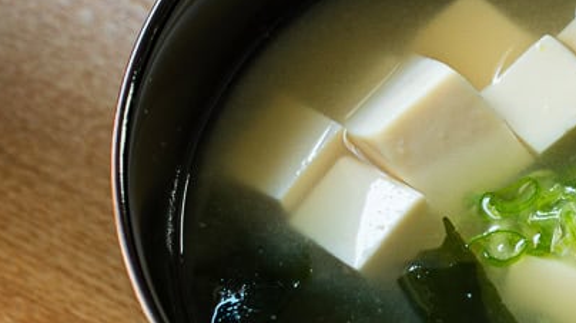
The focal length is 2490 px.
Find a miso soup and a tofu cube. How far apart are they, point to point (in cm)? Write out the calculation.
Miso soup: pixel (552, 236), depth: about 33.5 cm
Tofu cube: pixel (438, 134), depth: about 34.1 cm
Difference across the image: about 2.1 cm
Depth difference = 34.1 - 33.5 = 0.6 cm
Total distance = sqrt(difference across the image^2 + depth difference^2) = sqrt(2.1^2 + 0.6^2) = 2.2 cm
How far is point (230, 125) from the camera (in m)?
0.35
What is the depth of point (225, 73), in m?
0.35
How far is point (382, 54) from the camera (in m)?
0.35
